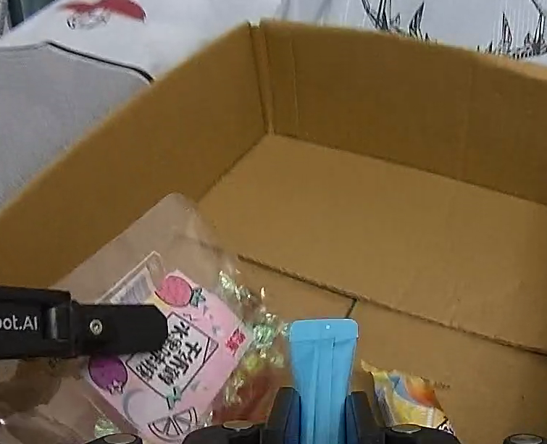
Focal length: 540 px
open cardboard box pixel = (444, 80)
